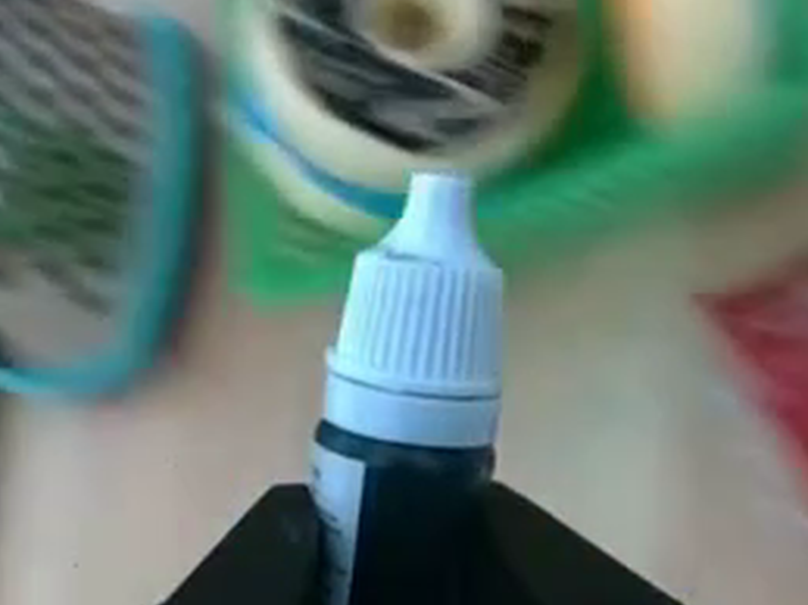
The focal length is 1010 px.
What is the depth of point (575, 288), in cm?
27.3
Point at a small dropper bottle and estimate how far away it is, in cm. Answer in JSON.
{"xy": [407, 435], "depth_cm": 9.2}
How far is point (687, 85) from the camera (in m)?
0.200
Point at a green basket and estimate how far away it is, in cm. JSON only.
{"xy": [613, 173], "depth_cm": 21.0}
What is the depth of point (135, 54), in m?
0.367
